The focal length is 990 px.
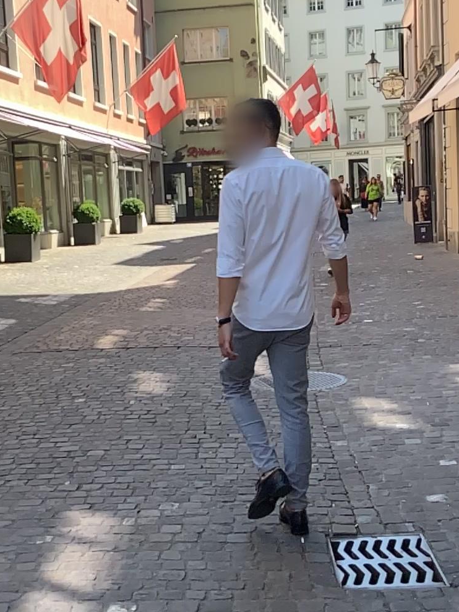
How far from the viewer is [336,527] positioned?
162 inches

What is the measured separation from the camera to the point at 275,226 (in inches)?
150

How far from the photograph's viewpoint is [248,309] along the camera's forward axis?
3.84 m

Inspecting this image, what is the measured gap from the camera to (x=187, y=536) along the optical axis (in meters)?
3.99

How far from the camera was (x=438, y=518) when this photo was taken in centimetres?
421
